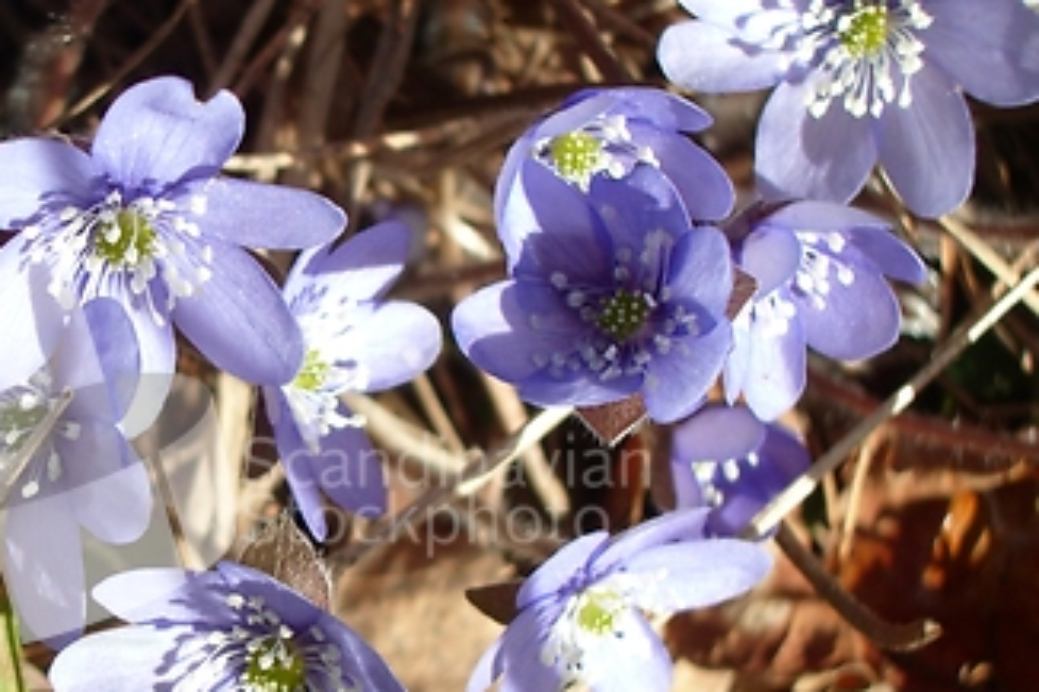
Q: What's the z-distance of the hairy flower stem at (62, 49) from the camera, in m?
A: 0.178 meters.
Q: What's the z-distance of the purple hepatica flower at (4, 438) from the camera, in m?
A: 0.161 meters.
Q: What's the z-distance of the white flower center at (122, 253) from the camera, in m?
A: 0.159 meters.
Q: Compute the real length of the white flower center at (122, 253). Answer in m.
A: 0.013 meters.
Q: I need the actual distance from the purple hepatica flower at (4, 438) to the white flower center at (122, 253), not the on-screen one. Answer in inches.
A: 0.6 inches.
